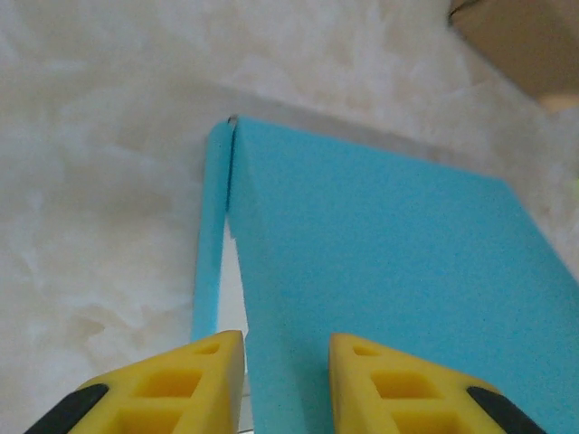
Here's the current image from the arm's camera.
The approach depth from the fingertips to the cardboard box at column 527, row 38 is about 21.0 centimeters.
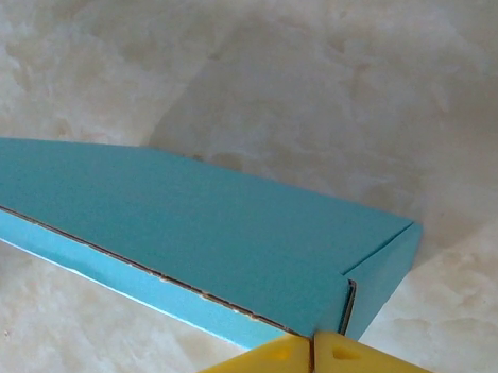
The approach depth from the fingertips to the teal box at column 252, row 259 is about 2.8 centimeters.
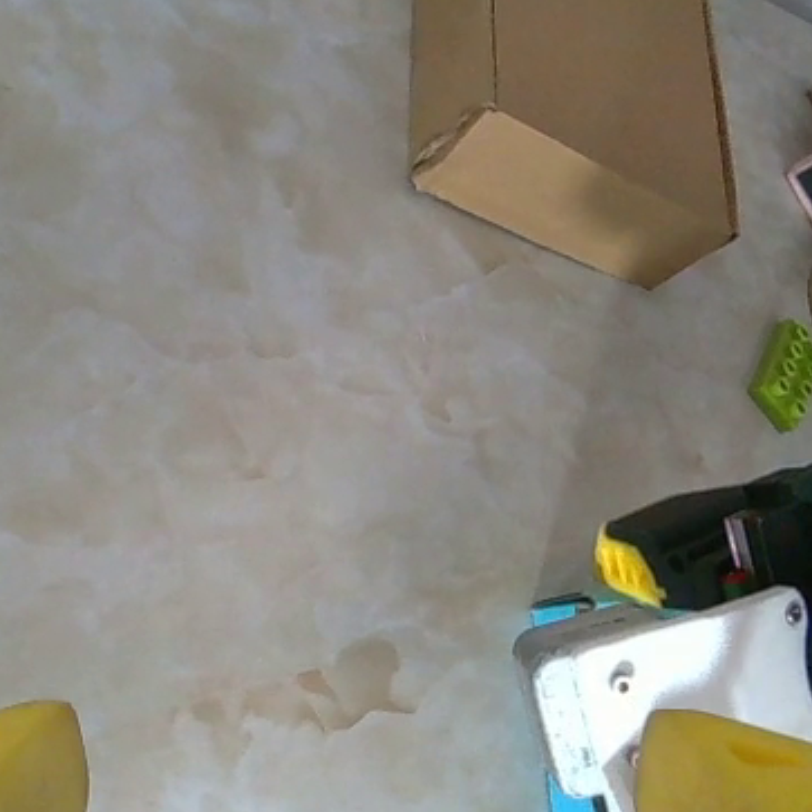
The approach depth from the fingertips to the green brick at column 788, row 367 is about 36.9 centimeters.
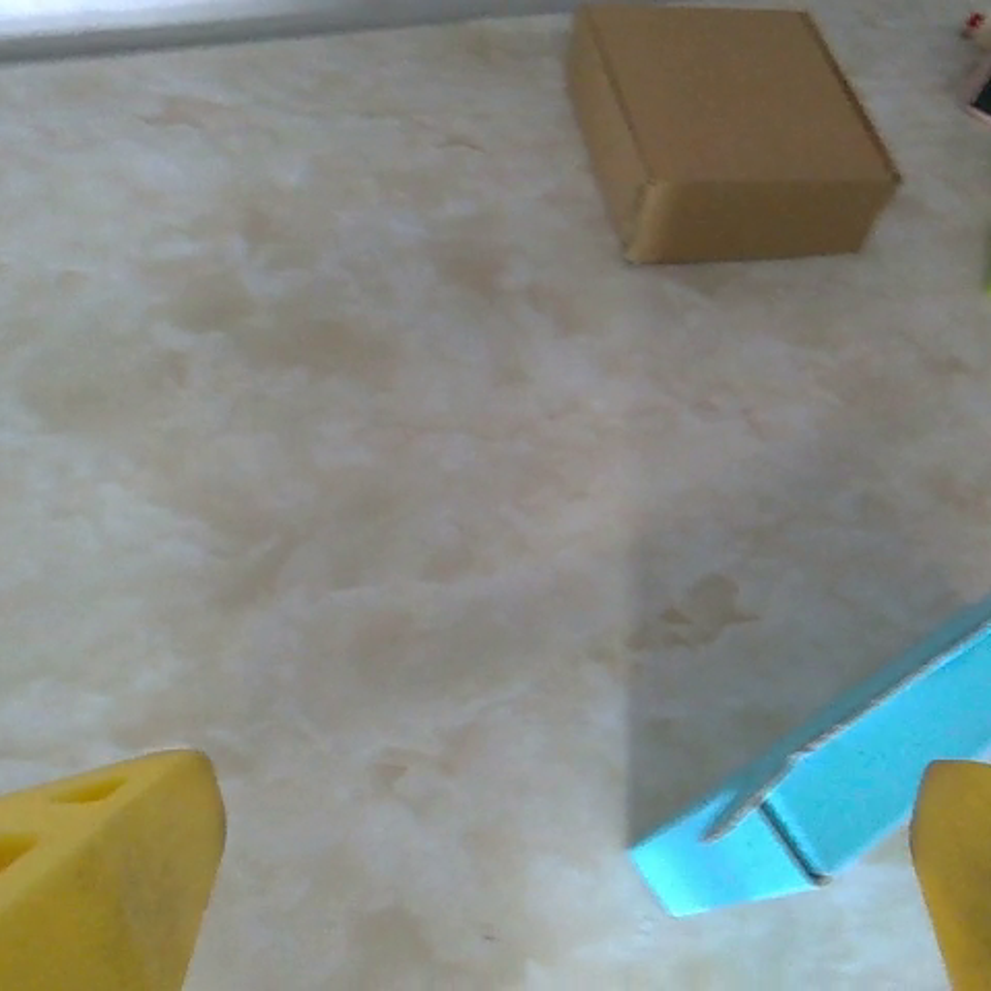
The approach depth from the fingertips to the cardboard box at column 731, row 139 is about 40.5 centimeters.
